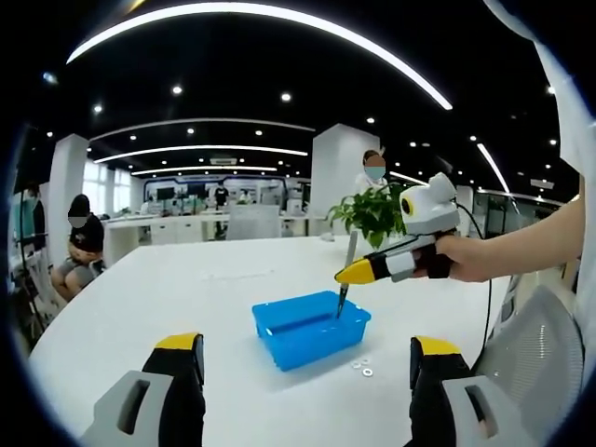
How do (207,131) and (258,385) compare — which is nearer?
(258,385)

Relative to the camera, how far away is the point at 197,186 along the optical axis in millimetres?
4396

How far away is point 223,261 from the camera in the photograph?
0.71 meters

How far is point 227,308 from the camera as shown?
15.22 inches

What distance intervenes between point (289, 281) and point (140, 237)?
3528mm

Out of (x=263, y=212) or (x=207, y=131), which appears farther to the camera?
(x=207, y=131)

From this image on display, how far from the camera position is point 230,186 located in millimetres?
4625

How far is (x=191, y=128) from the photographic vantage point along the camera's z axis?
2960mm

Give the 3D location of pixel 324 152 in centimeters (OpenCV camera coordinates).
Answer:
(30.7, -172.0, 344.6)

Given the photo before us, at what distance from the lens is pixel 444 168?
155.0 centimetres

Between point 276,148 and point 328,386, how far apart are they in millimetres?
5097

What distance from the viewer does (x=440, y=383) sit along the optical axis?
5.0 centimetres

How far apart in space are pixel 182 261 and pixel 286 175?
4.58 metres

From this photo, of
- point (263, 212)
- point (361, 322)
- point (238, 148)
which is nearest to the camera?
point (361, 322)

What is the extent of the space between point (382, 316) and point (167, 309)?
473 millimetres

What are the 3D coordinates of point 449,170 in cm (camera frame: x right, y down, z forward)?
(142.7, -73.1, 152.1)

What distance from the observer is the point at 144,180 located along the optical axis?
392.9 cm
